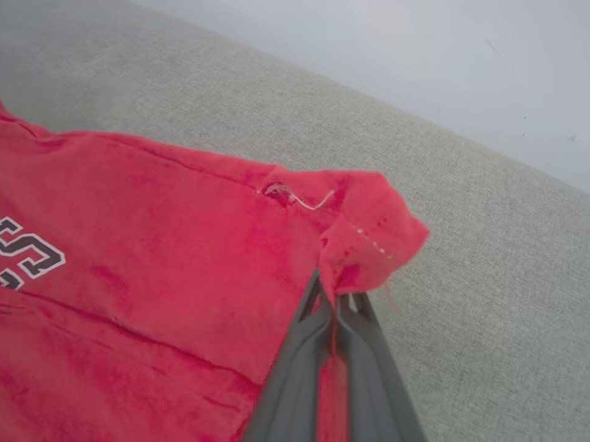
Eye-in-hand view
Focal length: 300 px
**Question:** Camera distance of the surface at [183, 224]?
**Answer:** ~0.213 m

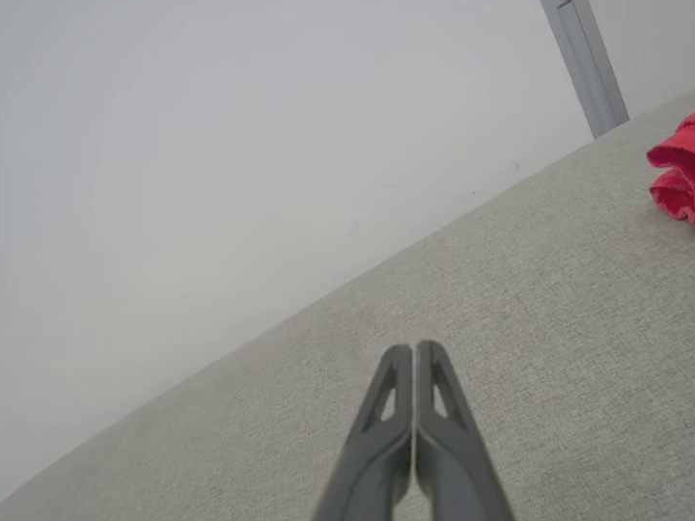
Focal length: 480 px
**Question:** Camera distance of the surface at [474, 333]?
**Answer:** ~0.282 m

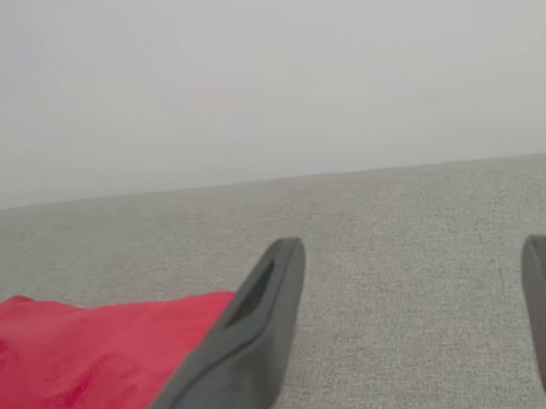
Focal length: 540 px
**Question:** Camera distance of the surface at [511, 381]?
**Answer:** ~0.243 m

